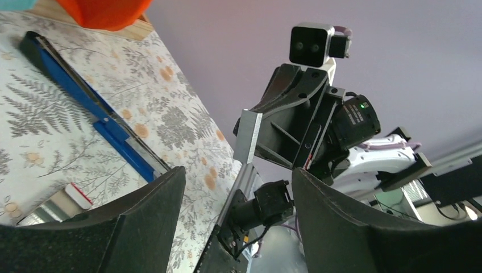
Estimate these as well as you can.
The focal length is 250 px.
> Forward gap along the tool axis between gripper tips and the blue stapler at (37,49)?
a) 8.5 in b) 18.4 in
a
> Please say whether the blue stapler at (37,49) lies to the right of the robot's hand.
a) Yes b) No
b
